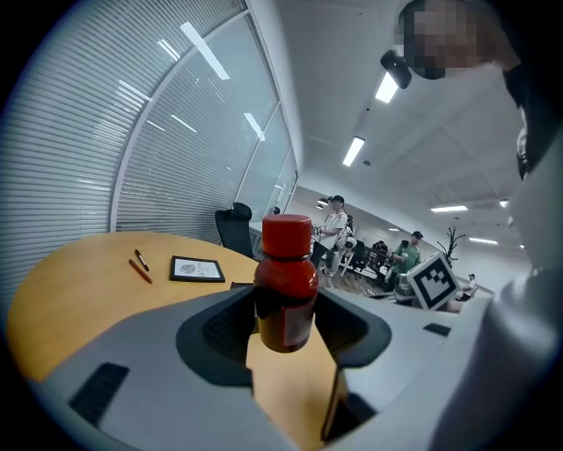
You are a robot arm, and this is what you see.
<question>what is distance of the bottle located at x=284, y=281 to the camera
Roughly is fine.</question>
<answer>7 cm.</answer>
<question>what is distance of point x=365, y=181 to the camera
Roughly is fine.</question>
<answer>381 cm.</answer>
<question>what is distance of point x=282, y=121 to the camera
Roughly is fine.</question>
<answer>166 cm.</answer>
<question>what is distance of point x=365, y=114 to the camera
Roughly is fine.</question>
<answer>203 cm.</answer>
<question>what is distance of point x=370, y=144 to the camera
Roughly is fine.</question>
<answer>269 cm.</answer>
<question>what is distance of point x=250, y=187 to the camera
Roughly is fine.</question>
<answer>164 cm.</answer>
